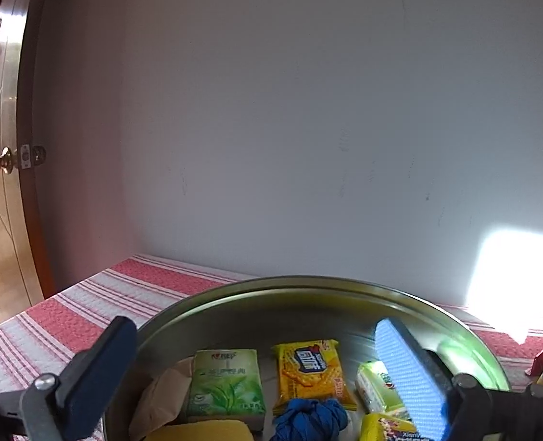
> Check whether the distance from the camera to the green tea packet at 227,381 exceeds 0.4 m. (Y/N)
N
> Check whether the distance from the camera to the round metal tin at 312,292 exceeds 0.7 m. (Y/N)
N
> Check whether the distance from the camera to the upright yellow cracker packet at 310,369 exceeds 0.46 m. (Y/N)
N
> Check whether the distance from the camera to the brown paper sachet at 163,403 exceeds 0.22 m. (Y/N)
N
> Check whether the distance from the camera to the point at 173,293 exceeds 0.69 m. (Y/N)
N
